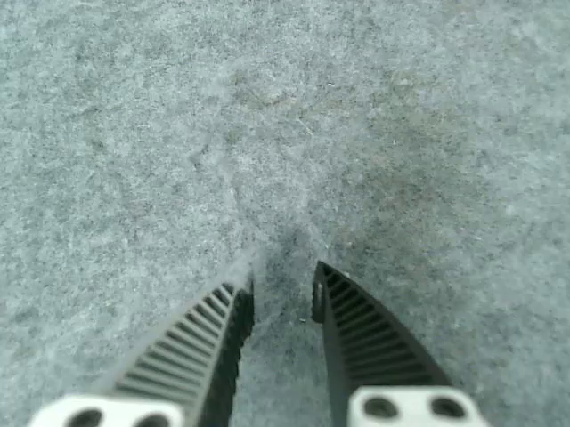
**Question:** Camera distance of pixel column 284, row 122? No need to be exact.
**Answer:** 0.18 m

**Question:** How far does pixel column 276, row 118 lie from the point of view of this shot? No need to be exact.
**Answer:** 0.18 m

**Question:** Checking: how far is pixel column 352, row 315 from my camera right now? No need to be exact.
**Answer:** 0.11 m

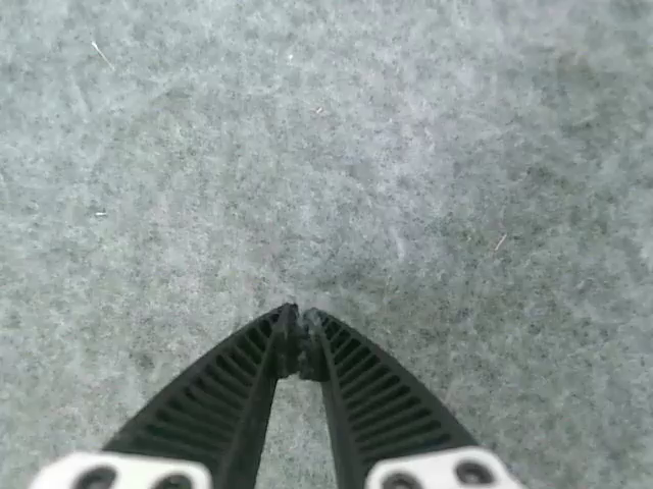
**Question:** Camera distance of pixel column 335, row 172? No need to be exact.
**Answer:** 0.14 m

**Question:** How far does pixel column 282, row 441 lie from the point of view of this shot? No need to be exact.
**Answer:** 0.13 m

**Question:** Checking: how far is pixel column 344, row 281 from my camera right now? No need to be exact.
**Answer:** 0.14 m

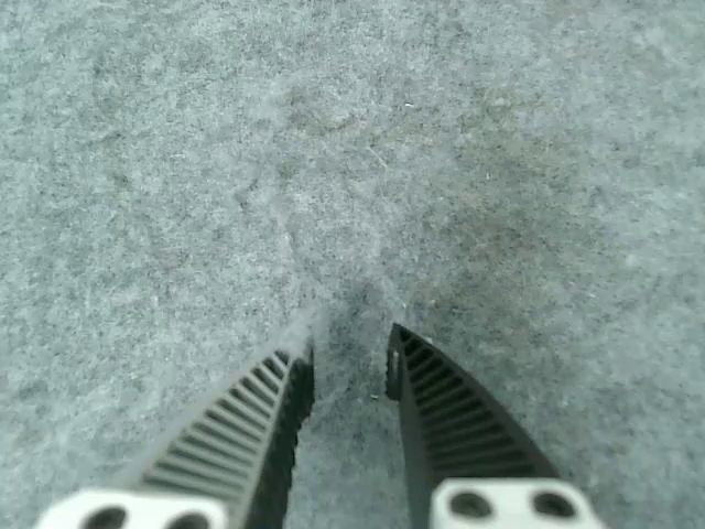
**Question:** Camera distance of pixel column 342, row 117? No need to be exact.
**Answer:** 0.18 m

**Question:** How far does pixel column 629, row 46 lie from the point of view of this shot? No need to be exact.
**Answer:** 0.19 m

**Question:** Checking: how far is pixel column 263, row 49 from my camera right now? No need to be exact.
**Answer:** 0.19 m

